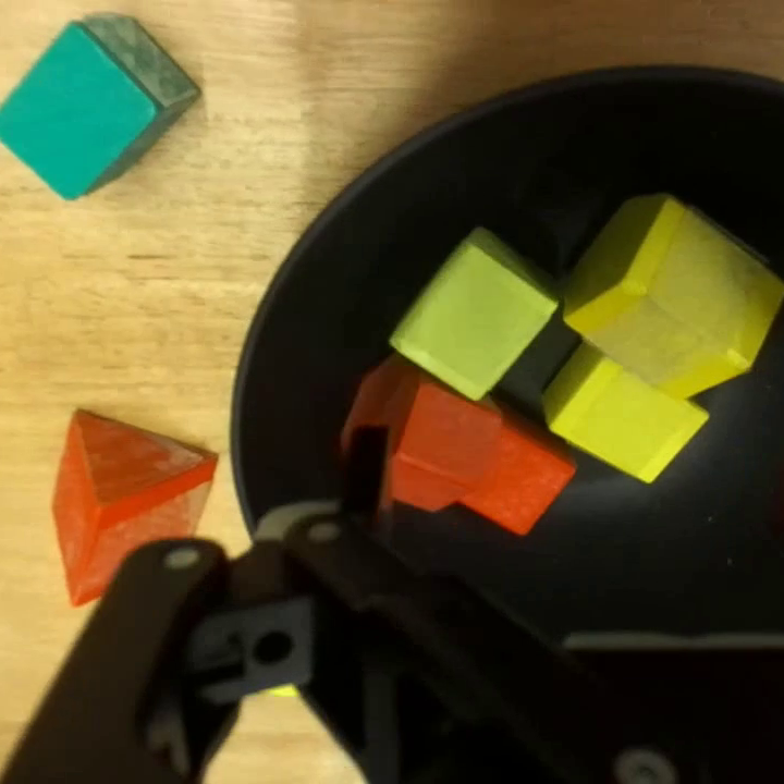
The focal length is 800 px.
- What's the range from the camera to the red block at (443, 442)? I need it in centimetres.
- Looks like 20.8 centimetres.
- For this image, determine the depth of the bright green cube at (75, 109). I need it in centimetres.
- The camera is 17.3 centimetres from the bright green cube at (75, 109).
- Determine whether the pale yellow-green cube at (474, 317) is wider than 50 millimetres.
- No.
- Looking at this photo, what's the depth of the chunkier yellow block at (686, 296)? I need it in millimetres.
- Somewhere near 186 millimetres.
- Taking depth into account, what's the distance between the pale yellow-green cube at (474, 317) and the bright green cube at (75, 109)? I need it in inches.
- Roughly 3.9 inches in a straight line.
